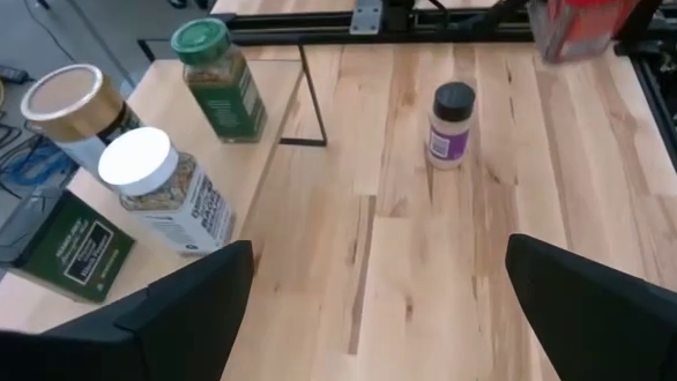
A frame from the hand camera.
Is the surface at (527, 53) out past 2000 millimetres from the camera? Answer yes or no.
no

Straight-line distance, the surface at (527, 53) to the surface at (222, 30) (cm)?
approx 51.7 centimetres

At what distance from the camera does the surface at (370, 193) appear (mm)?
The camera is 491 millimetres from the surface at (370, 193).

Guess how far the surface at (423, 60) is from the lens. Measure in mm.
Depth: 625 millimetres.

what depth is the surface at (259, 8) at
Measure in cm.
The camera is 77.5 centimetres from the surface at (259, 8).

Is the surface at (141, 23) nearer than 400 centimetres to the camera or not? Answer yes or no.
yes

